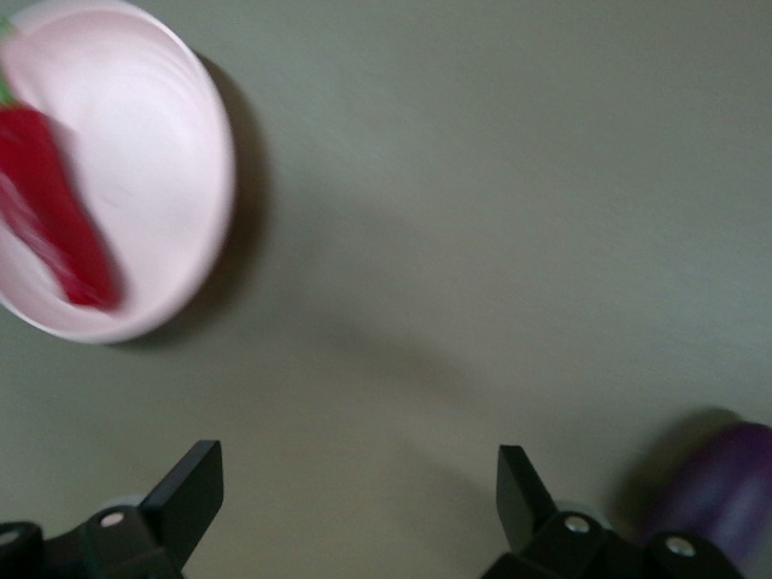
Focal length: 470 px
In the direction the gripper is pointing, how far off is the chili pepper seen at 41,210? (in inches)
Roughly 4.5 inches.
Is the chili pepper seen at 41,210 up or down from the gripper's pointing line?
Up.
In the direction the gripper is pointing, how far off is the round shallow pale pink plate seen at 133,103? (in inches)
Roughly 5.4 inches.
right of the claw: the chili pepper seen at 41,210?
No.
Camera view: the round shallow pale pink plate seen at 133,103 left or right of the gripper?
Left.
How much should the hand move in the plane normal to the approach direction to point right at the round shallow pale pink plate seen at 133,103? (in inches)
Left 5.8 inches and up 6.7 inches.
